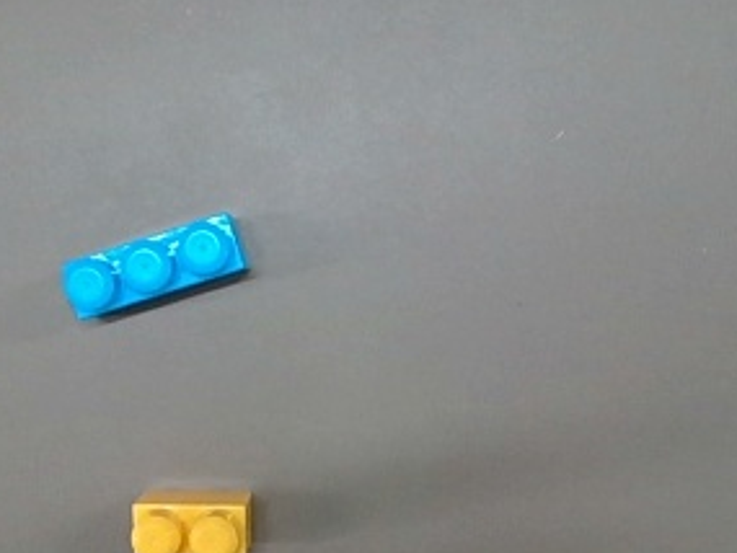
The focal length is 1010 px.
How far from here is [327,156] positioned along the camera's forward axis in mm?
573

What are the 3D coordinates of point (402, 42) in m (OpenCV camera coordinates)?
(0.017, -0.127, 0.574)

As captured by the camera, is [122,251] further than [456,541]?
No

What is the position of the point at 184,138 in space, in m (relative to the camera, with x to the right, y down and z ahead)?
(-0.103, -0.076, 0.569)

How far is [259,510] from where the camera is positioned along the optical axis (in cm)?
57.3

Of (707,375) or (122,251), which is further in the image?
(707,375)

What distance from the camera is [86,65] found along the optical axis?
567 mm

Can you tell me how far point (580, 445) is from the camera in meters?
0.580

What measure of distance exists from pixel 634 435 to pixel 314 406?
186mm

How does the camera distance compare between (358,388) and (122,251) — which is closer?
(122,251)

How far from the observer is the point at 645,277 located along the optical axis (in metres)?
0.581

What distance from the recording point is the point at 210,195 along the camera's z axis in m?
0.570

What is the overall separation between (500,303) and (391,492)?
0.125m

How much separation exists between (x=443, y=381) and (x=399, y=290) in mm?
58

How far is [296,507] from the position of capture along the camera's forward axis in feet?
1.881

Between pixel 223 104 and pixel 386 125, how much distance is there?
9.1cm

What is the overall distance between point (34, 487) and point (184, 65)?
0.256 m

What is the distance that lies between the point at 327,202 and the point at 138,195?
10.6 centimetres

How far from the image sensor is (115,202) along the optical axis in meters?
0.568

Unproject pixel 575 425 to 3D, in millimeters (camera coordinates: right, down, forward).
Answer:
(118, 86, 580)

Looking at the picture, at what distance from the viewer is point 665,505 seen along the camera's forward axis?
0.582 metres
